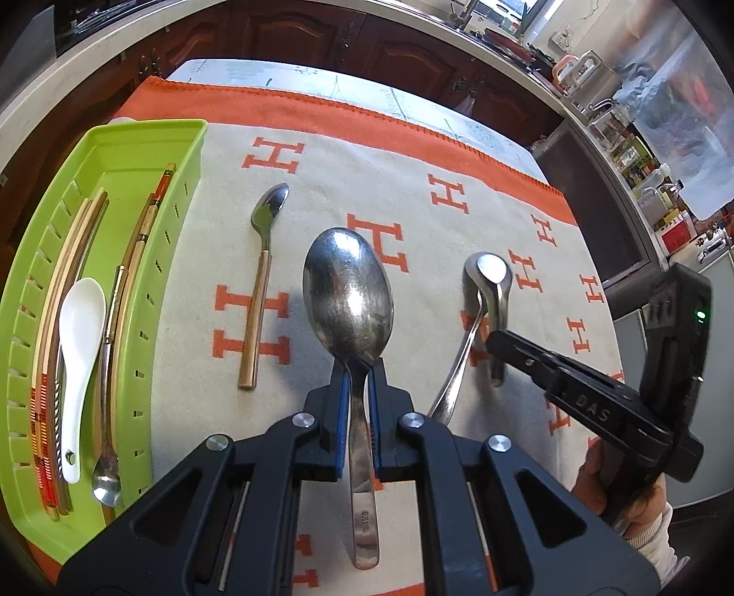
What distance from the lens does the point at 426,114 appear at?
0.36 m

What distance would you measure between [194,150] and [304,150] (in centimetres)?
11.0

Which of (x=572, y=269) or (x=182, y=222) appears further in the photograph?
(x=572, y=269)

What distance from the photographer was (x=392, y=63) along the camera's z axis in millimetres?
615

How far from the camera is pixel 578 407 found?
0.10 meters

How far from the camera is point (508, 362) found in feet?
0.55

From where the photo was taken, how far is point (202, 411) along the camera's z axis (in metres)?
0.13

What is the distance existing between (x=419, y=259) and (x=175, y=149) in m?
0.21

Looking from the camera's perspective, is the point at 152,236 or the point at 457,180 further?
the point at 457,180

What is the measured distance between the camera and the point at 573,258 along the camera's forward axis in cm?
33.4

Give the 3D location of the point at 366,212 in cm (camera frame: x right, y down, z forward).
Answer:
(0.5, -6.1, 22.3)

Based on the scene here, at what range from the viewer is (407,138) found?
0.29 meters

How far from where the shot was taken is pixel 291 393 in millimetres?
149

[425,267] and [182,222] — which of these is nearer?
[182,222]

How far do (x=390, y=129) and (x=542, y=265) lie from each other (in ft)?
0.80

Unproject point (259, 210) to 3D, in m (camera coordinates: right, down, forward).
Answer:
(-0.071, -0.055, 0.186)

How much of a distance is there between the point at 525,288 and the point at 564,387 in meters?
0.17

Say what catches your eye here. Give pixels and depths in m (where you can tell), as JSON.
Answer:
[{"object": "white spoon", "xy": [78, 330]}, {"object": "green tray", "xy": [152, 133], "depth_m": 0.146}, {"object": "big steel spoon", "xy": [347, 289], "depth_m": 0.124}]
